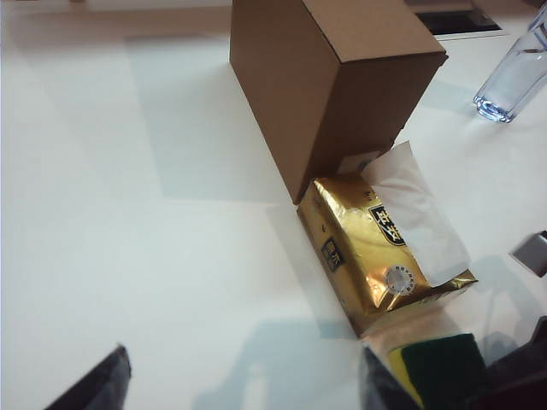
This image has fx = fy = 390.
1. In the actual world, point [138, 47] is how far from point [478, 137] in centimeters? Number only.
45.8
2. With point [130, 168] as zero, what's the depth of point [138, 47] in centimeters? Number only.
10.7
3. What's the range from the camera to point [40, 342] in centimeters? Number only.
28.9
4. Q: distance between point [273, 67] and point [285, 306] in centimeters? Number only.
22.4
5. closest to cam between point [285, 306] and point [478, 137]?
point [285, 306]
6. Tell me how far into the scene point [412, 237] sits, measured from the camera. I need it in centimeters. Number only.
32.9
7. Kindly provide the distance between point [130, 168] and point [412, 237]. I need it in centimeters. Number only.
27.7
